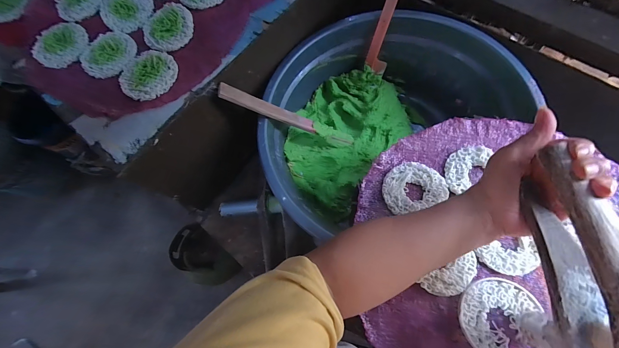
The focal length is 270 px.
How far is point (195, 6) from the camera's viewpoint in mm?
402

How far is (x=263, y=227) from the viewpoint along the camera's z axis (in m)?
0.496

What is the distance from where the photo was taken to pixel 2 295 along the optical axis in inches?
49.77

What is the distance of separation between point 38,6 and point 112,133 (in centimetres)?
28.7

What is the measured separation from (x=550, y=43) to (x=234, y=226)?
67.4 centimetres

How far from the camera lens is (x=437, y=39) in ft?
1.528

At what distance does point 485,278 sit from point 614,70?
42.6 centimetres

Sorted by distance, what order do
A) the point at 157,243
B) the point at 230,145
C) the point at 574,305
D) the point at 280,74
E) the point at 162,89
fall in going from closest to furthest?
the point at 574,305, the point at 162,89, the point at 280,74, the point at 230,145, the point at 157,243

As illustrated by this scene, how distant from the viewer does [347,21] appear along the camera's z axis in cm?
49.0

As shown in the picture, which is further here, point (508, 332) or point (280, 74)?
point (280, 74)

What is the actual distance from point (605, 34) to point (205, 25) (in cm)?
63.8

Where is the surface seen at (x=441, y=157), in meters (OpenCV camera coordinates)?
(0.181, -0.023, 0.371)

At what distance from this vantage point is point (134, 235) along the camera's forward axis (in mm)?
1201

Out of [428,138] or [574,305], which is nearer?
[574,305]

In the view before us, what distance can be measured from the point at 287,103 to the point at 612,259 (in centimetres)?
43.7

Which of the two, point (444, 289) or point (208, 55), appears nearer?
point (444, 289)

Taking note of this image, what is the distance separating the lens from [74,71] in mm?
382

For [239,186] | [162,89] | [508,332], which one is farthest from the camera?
[239,186]

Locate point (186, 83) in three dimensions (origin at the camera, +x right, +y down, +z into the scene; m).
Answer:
(-0.170, -0.125, 0.374)

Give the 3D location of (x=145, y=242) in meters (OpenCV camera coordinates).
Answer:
(-0.755, 0.315, 1.247)

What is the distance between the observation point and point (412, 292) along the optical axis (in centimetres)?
32.4

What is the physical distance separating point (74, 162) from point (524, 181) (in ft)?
5.518

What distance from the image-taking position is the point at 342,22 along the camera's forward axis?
0.487 metres
